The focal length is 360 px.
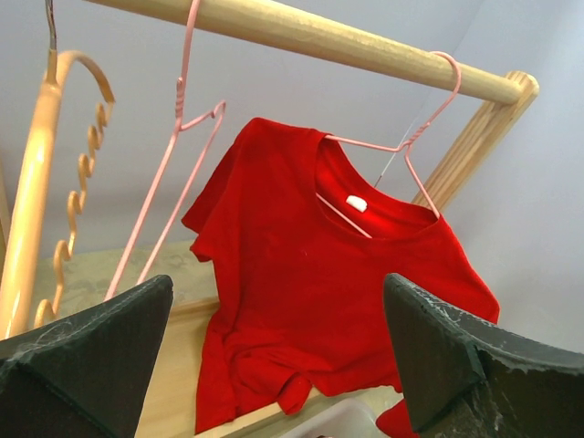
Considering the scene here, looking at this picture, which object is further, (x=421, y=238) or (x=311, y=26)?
(x=421, y=238)

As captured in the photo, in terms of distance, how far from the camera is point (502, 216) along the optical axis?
2.541ft

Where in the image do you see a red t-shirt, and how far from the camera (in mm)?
(319, 292), 547 mm

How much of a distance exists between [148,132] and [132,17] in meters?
0.18

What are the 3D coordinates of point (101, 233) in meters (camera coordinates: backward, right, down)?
(-0.700, -0.387, 0.022)

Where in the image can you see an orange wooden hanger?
[36,182]

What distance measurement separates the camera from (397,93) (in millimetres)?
839

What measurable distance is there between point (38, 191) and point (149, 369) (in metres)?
0.10

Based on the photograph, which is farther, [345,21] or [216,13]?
[345,21]

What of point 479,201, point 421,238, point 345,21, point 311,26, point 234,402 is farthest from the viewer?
point 479,201

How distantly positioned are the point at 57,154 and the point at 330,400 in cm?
61.3

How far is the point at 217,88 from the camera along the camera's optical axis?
0.61 m

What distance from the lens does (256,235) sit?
1.889 feet

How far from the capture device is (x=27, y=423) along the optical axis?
0.223ft

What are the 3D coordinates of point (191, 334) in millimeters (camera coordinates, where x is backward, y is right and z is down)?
(-651, -194, 207)

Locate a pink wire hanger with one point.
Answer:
(417, 133)

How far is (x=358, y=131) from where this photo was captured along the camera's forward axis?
34.06 inches

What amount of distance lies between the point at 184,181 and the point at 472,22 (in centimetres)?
73.1

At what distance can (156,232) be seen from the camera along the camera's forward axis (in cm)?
76.8

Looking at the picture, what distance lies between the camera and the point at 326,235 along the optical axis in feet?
1.61

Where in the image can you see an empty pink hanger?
(178, 137)
